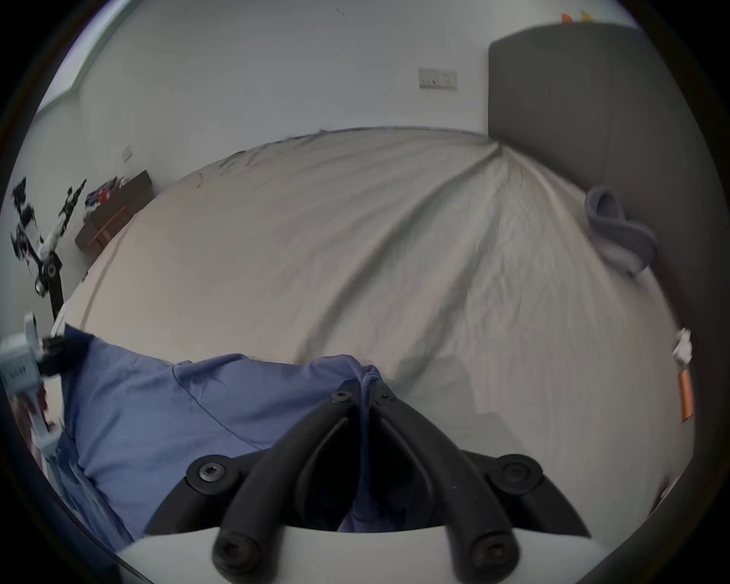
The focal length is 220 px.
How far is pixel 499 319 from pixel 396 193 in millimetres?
231

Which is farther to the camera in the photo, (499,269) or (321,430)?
(499,269)

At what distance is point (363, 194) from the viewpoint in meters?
0.303

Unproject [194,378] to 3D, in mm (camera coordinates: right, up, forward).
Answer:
(-145, -73, 136)

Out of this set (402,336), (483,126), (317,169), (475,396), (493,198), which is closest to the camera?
(475,396)

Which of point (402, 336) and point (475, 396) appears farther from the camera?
point (402, 336)

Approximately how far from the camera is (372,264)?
20.0 centimetres

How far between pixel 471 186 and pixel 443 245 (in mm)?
185

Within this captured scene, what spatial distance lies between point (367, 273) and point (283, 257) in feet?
0.323

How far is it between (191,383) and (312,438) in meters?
0.151

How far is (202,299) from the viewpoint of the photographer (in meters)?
0.197

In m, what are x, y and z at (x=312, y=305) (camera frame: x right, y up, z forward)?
(-0.044, -0.011, 0.176)

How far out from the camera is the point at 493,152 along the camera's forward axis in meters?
0.471

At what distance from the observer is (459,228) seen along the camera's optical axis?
0.226m

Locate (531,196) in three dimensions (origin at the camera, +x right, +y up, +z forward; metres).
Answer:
(0.294, 0.170, 0.282)

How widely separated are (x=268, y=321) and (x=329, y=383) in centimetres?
8.0

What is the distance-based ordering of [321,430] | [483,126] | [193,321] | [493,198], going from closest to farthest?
1. [321,430]
2. [193,321]
3. [493,198]
4. [483,126]

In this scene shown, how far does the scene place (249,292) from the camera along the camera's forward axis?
0.195 meters

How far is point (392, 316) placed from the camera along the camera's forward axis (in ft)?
0.533

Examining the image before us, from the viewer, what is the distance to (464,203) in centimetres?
26.3

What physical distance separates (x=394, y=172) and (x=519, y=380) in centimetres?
37.4

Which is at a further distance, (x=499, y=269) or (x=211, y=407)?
(x=499, y=269)

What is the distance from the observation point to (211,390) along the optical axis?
0.130 metres
